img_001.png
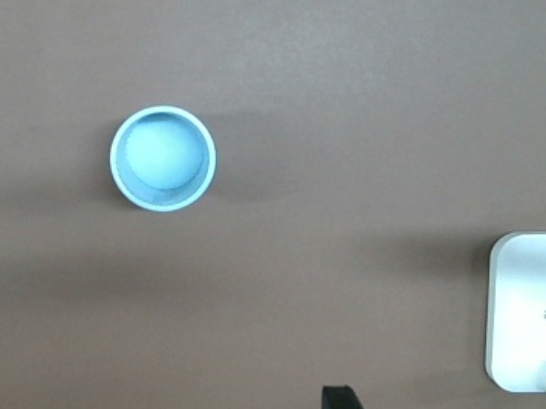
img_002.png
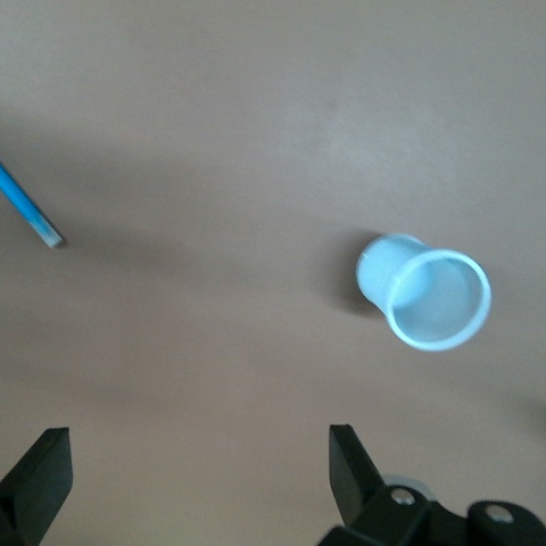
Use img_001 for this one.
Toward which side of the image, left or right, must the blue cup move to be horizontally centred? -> right
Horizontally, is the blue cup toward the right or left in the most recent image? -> right
